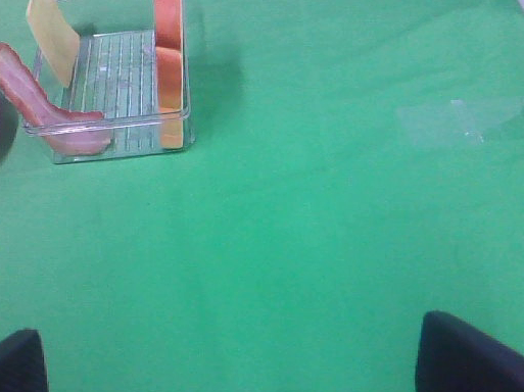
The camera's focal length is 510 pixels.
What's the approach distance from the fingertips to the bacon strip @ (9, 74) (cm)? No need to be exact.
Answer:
30 centimetres.
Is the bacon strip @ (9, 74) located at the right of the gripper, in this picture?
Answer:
No.
